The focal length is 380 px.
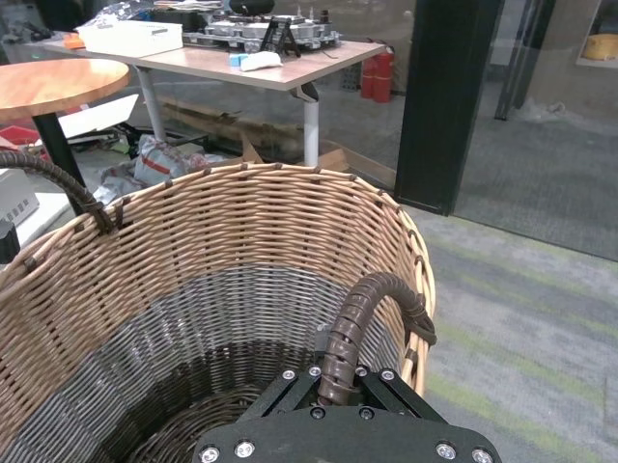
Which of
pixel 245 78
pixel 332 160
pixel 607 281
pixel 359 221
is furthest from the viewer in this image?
pixel 332 160

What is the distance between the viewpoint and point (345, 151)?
2.098m

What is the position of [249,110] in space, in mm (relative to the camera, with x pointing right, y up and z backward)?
(-388, 806, -2485)

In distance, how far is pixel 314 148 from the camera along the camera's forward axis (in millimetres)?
1618

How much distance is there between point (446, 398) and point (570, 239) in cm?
98.8

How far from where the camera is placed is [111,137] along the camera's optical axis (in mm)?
2557

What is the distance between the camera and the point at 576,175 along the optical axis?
156.6cm

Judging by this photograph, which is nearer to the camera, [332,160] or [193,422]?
[193,422]

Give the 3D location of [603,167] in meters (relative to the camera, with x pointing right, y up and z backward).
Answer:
(1.177, 0.265, -1.503)

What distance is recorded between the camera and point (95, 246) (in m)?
0.314

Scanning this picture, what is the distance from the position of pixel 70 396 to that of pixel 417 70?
5.286 ft

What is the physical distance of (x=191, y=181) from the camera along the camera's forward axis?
36.7 centimetres

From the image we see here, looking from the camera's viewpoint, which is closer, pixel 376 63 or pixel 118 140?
pixel 376 63

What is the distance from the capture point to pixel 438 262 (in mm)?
1574

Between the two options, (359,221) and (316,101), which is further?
(316,101)

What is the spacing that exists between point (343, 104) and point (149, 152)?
1.038 m

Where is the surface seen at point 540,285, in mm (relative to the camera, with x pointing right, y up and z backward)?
(889, -201, -1452)

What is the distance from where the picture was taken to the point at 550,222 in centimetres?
166.2

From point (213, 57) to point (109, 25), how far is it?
1.845 feet

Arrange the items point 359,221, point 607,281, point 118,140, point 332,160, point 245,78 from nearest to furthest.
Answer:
1. point 359,221
2. point 245,78
3. point 607,281
4. point 332,160
5. point 118,140

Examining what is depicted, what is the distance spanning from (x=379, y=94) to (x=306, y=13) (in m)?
0.489

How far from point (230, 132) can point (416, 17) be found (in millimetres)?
1399

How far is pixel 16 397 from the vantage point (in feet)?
0.898
